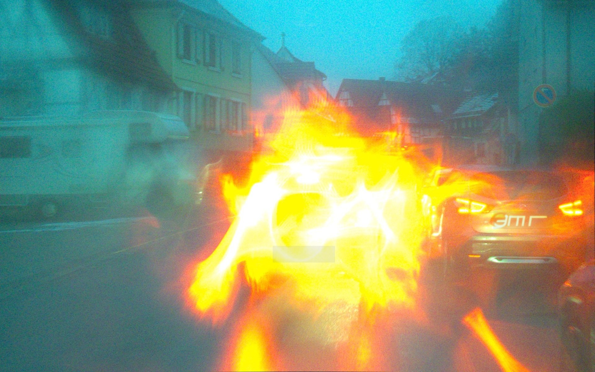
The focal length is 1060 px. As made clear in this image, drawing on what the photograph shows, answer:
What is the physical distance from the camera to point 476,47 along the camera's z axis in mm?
27068

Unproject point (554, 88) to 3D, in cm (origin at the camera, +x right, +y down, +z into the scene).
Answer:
(657, -236, 2693)

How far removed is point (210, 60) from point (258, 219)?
34.6 metres

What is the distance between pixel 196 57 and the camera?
147ft

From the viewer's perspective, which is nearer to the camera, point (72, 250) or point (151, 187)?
point (72, 250)

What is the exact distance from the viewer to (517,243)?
1312 centimetres

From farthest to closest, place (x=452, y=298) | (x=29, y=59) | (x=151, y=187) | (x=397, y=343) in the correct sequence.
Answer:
(x=29, y=59) > (x=151, y=187) > (x=452, y=298) > (x=397, y=343)

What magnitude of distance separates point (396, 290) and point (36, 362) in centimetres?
480

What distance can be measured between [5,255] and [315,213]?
274 inches

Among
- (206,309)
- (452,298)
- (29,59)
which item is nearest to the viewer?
(206,309)

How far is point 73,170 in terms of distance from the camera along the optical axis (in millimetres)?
29555

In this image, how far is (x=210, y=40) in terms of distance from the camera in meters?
45.7

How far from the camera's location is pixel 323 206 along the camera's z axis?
11.8 meters

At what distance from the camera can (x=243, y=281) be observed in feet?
38.9

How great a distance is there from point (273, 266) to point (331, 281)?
2.20 ft

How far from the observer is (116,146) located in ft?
96.1

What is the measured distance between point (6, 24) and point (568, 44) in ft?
61.1

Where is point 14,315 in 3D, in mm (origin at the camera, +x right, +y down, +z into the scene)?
(-2851, 1347, 10776)

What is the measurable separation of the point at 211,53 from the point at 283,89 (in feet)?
77.5

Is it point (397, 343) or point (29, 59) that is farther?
point (29, 59)

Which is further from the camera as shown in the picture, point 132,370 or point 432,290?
point 432,290

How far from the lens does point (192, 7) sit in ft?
140

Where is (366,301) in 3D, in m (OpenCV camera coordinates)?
(0.79, 1.31, 11.77)
